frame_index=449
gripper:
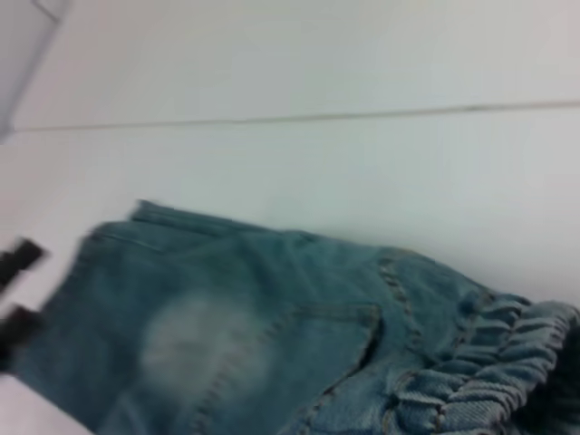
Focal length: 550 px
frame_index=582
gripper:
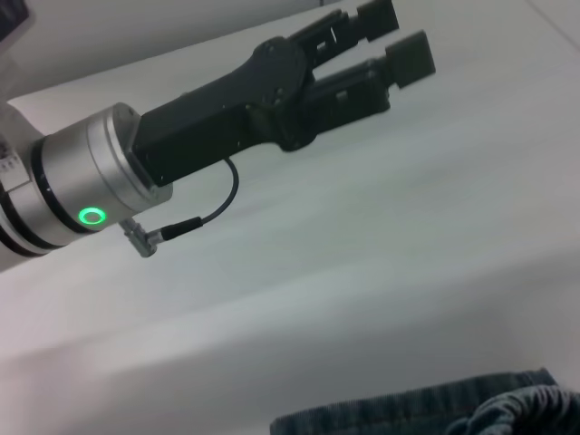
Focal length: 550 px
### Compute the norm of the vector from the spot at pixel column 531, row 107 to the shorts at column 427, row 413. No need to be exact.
Measured in 3D, the distance from the spot at pixel column 531, row 107 to the shorts at column 427, row 413 is 29 cm.

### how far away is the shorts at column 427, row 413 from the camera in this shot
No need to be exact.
Along the camera's viewing axis, the shorts at column 427, row 413 are 31 cm out.

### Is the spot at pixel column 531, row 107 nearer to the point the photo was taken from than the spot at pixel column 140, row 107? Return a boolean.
True

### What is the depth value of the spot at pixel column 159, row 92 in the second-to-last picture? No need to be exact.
From where the picture was taken, the spot at pixel column 159, row 92 in the second-to-last picture is about 62 cm away.

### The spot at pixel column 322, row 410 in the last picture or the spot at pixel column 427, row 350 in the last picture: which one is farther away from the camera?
Seen from the camera, of the spot at pixel column 322, row 410 in the last picture and the spot at pixel column 427, row 350 in the last picture the further one is the spot at pixel column 427, row 350 in the last picture.

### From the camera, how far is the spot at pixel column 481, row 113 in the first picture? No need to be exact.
The spot at pixel column 481, row 113 in the first picture has a depth from the camera of 38 cm.

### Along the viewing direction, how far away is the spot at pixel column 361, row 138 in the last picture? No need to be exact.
The spot at pixel column 361, row 138 in the last picture appears at a camera distance of 49 cm.

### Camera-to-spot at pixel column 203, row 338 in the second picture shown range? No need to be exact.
The depth at the spot at pixel column 203, row 338 in the second picture shown is 39 cm.

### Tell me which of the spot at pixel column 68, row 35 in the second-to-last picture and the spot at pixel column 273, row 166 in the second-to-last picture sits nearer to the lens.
When the spot at pixel column 68, row 35 in the second-to-last picture and the spot at pixel column 273, row 166 in the second-to-last picture are compared by distance to the camera, the closer is the spot at pixel column 273, row 166 in the second-to-last picture.

